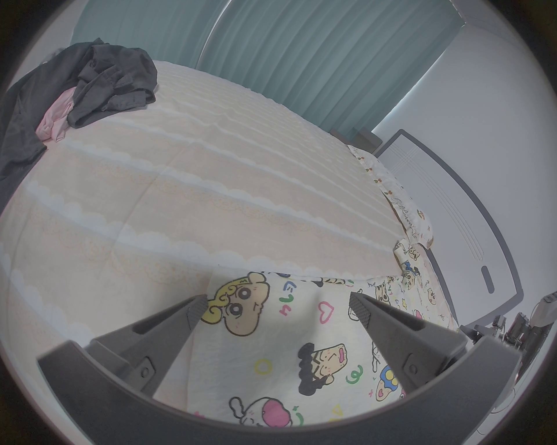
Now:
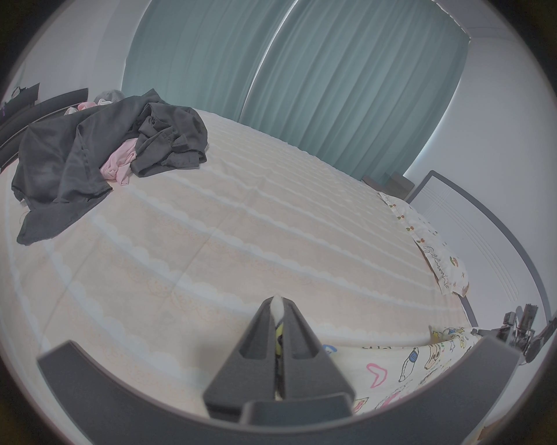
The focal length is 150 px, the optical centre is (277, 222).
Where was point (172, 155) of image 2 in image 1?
[114, 97]
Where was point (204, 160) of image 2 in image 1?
[153, 100]
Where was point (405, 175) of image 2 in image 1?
[373, 131]
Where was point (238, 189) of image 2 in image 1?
[194, 125]
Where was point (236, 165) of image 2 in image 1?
[191, 104]
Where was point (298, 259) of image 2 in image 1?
[271, 197]
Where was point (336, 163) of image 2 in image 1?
[303, 113]
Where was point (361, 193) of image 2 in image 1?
[330, 143]
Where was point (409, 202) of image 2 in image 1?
[377, 156]
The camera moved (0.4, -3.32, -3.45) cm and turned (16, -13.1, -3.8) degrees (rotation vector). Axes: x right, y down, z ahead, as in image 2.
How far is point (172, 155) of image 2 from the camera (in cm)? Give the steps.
Match in image 1: (114, 97)
Lens distortion: too large to triangulate
Depth by eye: about 25.6 cm
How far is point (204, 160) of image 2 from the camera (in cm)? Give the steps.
Match in image 1: (153, 100)
Lens distortion: too large to triangulate
Depth by eye: about 32.2 cm
